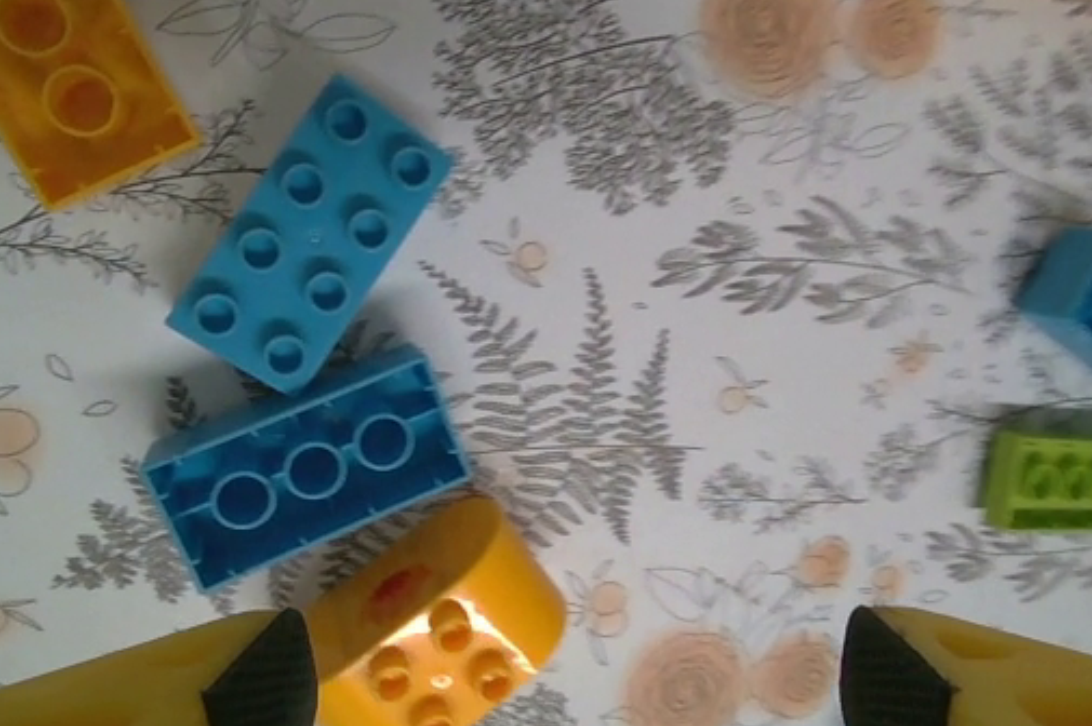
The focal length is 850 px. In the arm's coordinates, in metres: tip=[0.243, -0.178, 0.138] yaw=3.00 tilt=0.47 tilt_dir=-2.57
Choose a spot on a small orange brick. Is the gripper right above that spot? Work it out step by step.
Small orange brick: pixel (435, 642)
Where the gripper would land: (408, 430)
Gap right in the picture ≈ 0.001 m
Gap up in the picture ≈ -0.042 m
Picture right, in the arm's axes = (cos(yaw), sin(yaw)) = (cos(3.00), sin(3.00)) = (-0.990, 0.141)
Picture up, in the arm's axes = (-sin(yaw), cos(yaw)) = (-0.141, -0.990)
Move = gap right × picture right + gap up × picture up = 0.001 × (-0.990, 0.141) + (-0.042) × (-0.141, -0.990) = (0.005, 0.042) m
Goal = tip + move = (0.243, -0.178) + (0.005, 0.042) = (0.248, -0.136) m
Length of the move = √(0.005² + 0.042²) = 0.042 m
Lined up (within 0.02 m)? 0.042 ≥ 0.02, so no
